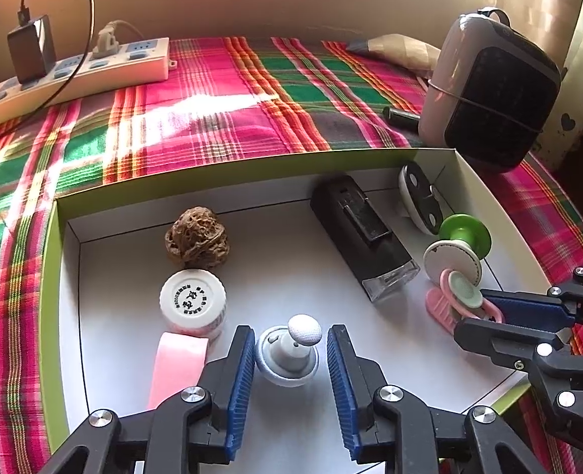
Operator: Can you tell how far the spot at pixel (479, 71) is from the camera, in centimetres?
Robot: The depth is 17.3 cm.
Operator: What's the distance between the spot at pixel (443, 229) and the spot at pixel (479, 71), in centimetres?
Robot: roughly 12.7 cm
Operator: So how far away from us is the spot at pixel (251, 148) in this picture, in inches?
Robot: 8.1 in or so.
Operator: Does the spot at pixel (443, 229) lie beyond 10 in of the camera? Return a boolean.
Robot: false
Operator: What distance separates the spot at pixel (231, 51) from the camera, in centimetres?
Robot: 32.3 cm.
